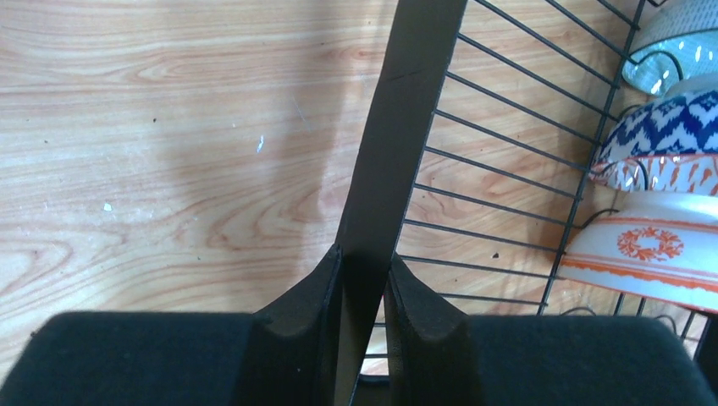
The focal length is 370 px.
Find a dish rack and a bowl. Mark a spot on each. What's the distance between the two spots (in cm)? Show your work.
Dish rack: pixel (534, 99), depth ≈ 22.6 cm
Bowl: pixel (642, 253), depth ≈ 20.0 cm
Gap across the image ≈ 10.4 cm
Depth gap = 22.6 - 20.0 = 2.6 cm
Straight-line distance = √(gap across the image² + depth gap²) = √(10.4² + 2.6²) = 10.7 cm
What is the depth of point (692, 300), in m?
0.182
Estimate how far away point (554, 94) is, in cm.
23.3
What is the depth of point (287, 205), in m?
0.172
